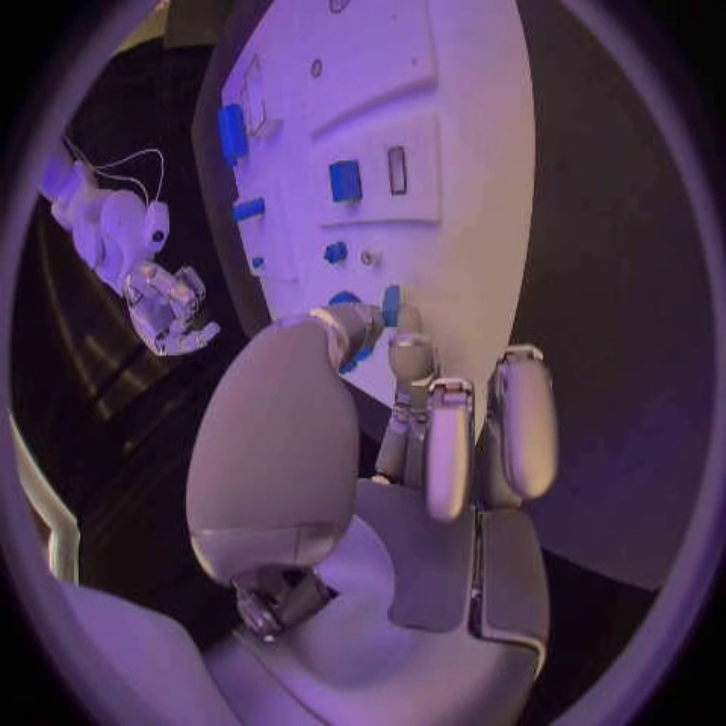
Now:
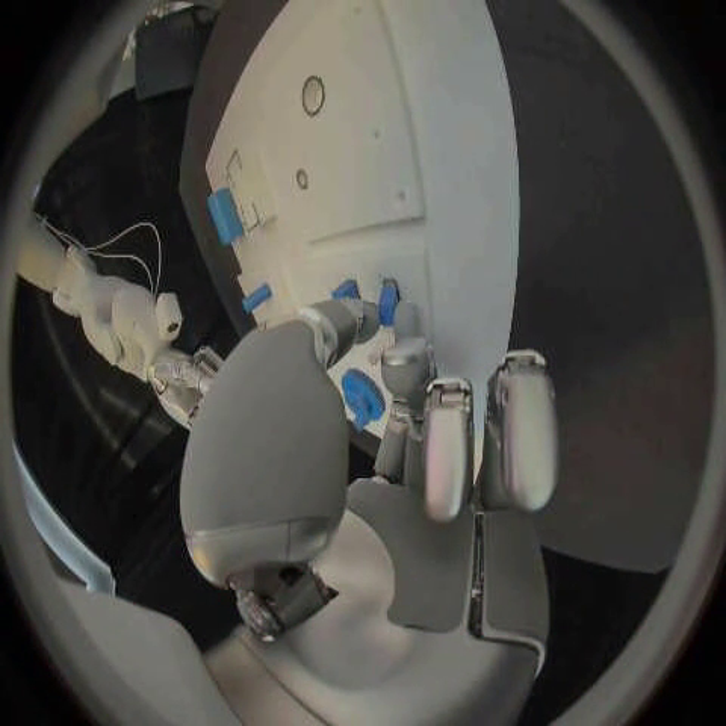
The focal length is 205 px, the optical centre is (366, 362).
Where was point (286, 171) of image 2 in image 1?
[301, 69]
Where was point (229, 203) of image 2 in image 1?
[238, 116]
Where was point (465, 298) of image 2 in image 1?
[478, 173]
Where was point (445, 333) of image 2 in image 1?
[453, 219]
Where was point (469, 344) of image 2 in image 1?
[482, 232]
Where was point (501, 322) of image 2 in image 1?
[519, 203]
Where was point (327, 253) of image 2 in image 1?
[329, 143]
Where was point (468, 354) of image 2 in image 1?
[479, 248]
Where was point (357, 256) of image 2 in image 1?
[361, 137]
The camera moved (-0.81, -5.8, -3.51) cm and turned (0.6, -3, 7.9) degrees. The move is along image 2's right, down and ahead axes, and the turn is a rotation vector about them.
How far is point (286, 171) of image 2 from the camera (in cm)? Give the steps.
In image 1: (301, 69)
Lens distortion: too large to triangulate
Estimated depth ≈ 13.8 cm
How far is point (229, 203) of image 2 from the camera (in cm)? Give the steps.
In image 1: (238, 116)
Lens distortion: too large to triangulate
Estimated depth ≈ 20.4 cm
